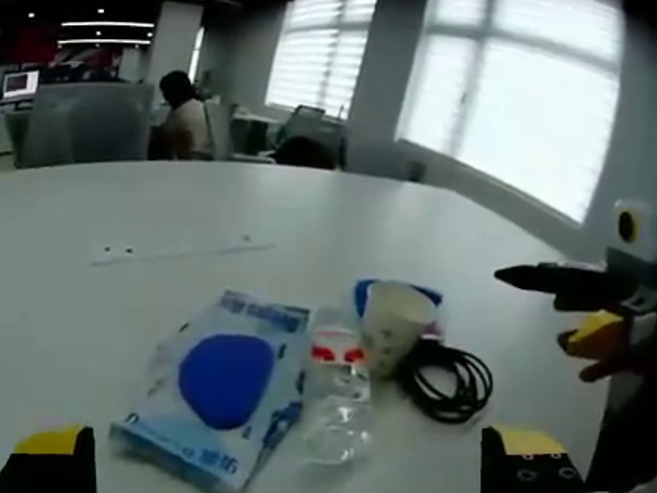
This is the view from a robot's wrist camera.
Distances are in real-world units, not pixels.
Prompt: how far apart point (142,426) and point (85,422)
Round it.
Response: Estimated: 5 cm.

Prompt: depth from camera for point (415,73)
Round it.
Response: Roughly 261 cm.

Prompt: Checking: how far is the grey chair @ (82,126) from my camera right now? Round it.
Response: 80 cm.

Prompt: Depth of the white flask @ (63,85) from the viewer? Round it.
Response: I can't find the white flask in this picture.

